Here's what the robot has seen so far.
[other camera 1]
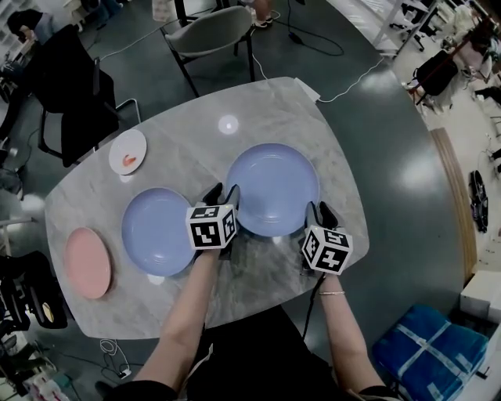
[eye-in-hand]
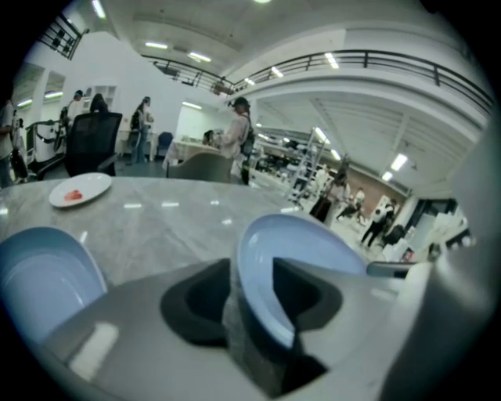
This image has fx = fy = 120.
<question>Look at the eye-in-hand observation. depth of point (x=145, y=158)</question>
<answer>7.4 ft.</answer>
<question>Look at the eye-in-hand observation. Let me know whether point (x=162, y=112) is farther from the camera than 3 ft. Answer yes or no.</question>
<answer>Yes.</answer>
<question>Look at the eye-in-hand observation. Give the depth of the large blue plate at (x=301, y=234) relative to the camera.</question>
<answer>0.7 ft.</answer>
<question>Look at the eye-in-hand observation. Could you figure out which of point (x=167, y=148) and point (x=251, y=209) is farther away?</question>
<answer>Point (x=167, y=148).</answer>
